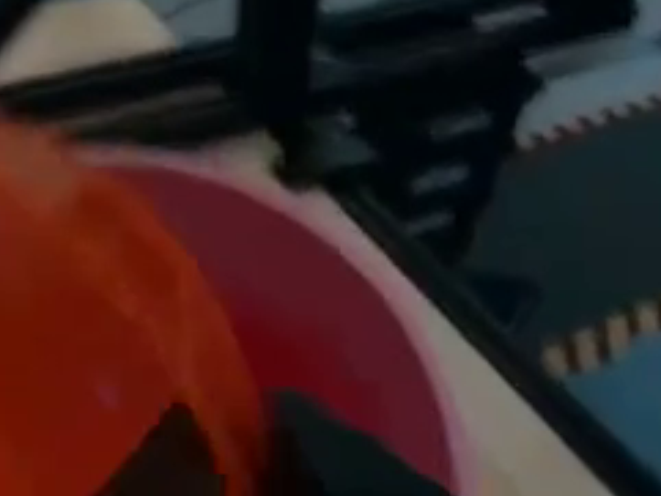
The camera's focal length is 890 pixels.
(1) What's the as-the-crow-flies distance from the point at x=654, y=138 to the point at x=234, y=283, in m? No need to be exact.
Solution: about 1.83 metres
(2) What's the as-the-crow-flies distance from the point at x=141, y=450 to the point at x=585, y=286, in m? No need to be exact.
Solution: about 1.49 metres
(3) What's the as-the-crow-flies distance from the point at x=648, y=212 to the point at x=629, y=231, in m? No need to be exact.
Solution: about 0.08 metres
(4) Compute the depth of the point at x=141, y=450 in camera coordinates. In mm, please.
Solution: about 83 millimetres
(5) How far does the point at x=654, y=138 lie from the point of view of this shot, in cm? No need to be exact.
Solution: about 189 centimetres
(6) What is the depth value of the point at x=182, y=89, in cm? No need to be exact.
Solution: about 51 centimetres
